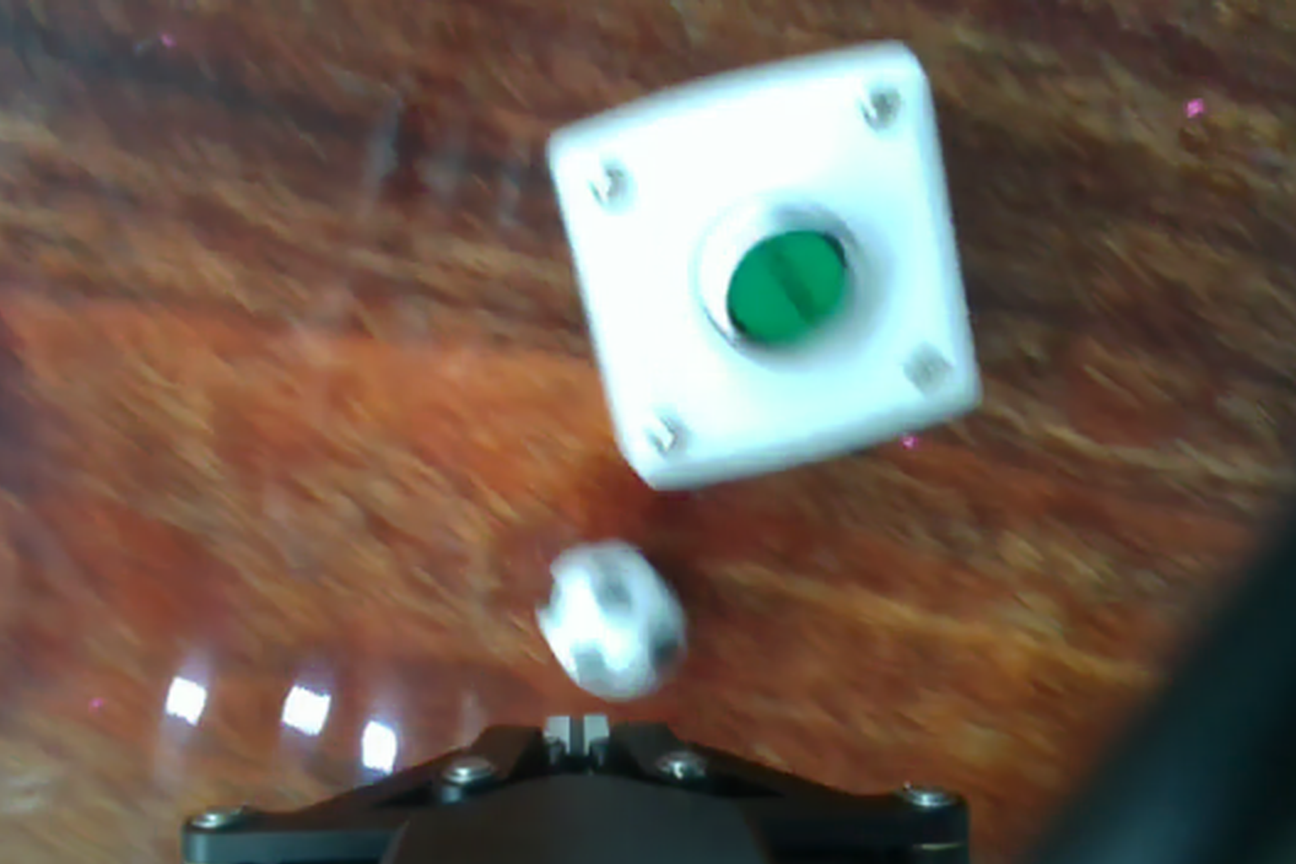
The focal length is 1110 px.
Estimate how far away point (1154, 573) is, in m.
0.312
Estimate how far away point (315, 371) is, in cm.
28.6
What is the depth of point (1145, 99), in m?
0.279
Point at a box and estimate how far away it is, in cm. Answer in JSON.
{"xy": [769, 266], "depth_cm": 20.2}
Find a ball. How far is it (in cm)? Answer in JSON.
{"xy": [609, 617], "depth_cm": 28.2}
